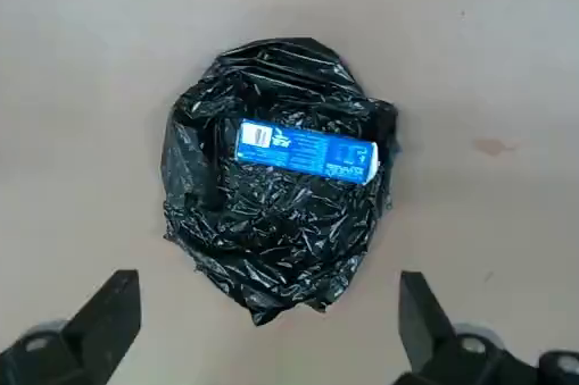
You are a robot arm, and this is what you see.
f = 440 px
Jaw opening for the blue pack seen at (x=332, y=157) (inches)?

~2.2 in

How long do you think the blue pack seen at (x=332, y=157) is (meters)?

~0.186 m

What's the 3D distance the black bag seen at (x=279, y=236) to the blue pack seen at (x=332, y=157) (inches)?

~6.4 in

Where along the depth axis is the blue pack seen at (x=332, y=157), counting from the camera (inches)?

~22.8 in

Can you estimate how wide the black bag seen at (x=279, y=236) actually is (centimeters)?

~32.7 cm

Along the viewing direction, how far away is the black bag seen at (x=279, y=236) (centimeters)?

~65.6 cm

